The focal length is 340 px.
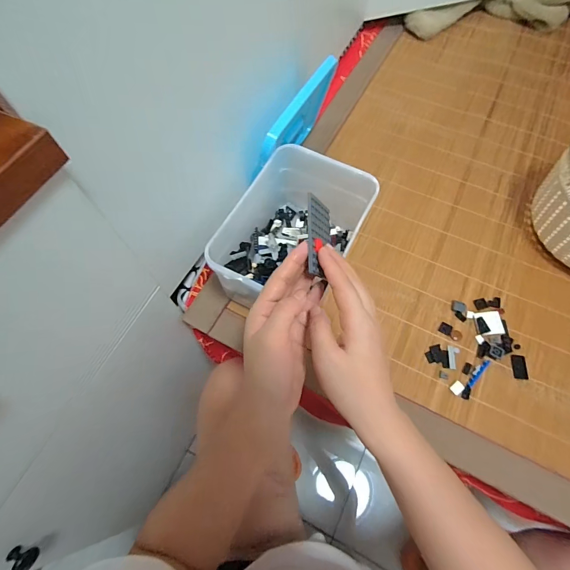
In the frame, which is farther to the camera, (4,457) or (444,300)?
(444,300)

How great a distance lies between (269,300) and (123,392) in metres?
0.250

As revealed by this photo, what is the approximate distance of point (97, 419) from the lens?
0.401 meters

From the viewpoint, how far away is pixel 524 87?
0.705 m

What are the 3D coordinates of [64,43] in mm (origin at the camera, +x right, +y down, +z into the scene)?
(-259, -283, 401)

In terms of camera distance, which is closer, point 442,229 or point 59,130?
point 59,130

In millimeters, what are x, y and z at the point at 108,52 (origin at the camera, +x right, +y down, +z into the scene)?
(-234, -308, 453)

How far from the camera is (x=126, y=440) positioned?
1.497ft

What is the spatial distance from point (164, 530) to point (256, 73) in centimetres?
69.9

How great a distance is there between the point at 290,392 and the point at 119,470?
0.318 meters

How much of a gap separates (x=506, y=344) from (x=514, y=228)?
205mm

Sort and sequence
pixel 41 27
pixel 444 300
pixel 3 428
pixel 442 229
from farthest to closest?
1. pixel 442 229
2. pixel 444 300
3. pixel 41 27
4. pixel 3 428

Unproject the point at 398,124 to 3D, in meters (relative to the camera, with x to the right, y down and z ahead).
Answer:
(0.220, -0.308, 0.660)

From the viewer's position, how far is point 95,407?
39.2cm

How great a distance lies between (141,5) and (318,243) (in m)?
0.453

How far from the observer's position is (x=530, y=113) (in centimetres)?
67.6

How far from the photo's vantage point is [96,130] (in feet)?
1.459

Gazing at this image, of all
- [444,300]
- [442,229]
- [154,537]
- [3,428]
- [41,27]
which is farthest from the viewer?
[442,229]

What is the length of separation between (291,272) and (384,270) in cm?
25.3

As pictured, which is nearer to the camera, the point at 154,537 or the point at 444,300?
the point at 154,537

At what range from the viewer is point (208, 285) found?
506mm

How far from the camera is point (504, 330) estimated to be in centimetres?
46.9

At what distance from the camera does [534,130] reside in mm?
655
